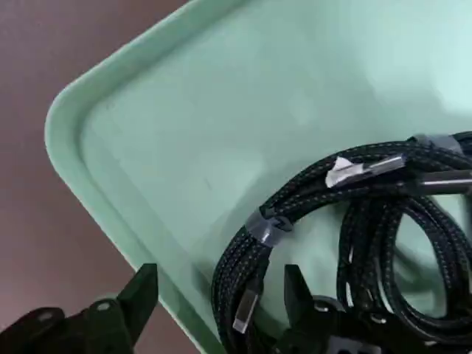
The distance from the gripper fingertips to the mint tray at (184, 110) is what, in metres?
Measured from the fingertips, the mint tray at (184, 110) is 0.092m away.

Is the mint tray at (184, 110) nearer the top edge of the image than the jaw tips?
Yes.

